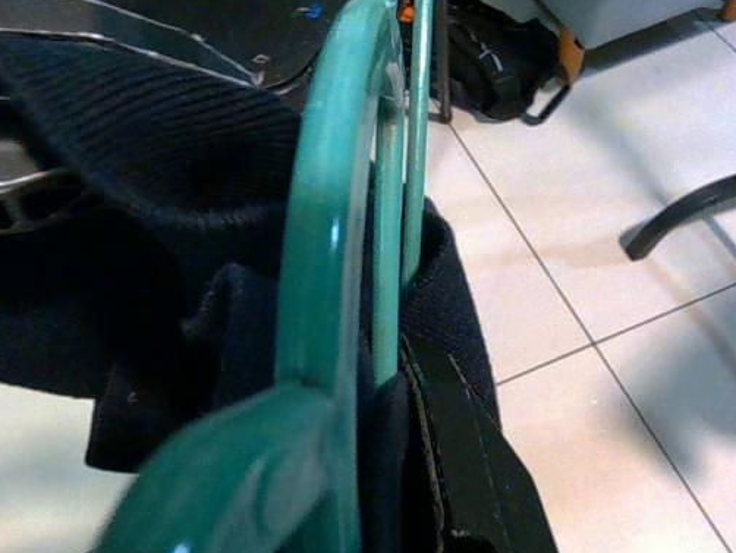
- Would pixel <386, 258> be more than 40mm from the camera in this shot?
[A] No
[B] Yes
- [B]
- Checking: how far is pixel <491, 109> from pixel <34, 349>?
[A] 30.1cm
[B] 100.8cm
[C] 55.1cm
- [B]
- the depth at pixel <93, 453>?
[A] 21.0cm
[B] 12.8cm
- [B]
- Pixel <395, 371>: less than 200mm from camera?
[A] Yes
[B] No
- [A]
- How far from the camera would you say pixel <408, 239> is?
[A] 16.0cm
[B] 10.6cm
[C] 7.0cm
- [B]
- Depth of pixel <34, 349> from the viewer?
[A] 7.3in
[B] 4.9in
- [B]
